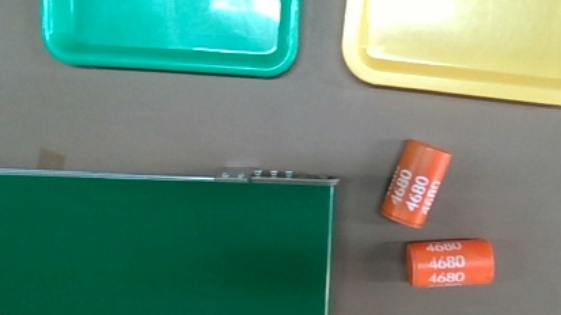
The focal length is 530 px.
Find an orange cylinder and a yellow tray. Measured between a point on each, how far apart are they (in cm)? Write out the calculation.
Orange cylinder: pixel (417, 177), depth ~ 51.8 cm
Yellow tray: pixel (541, 34), depth ~ 50.9 cm
Gap in the image plane ~ 18.3 cm
Depth gap = 51.8 - 50.9 = 0.9 cm
Straight-line distance = sqrt(gap in the image plane**2 + depth gap**2) = sqrt(18.3**2 + 0.9**2) = 18.3 cm
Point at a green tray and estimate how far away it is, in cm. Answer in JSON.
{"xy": [215, 12], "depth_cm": 52.3}
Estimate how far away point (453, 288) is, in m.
0.572
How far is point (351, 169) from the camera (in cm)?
55.0
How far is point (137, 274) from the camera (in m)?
0.514
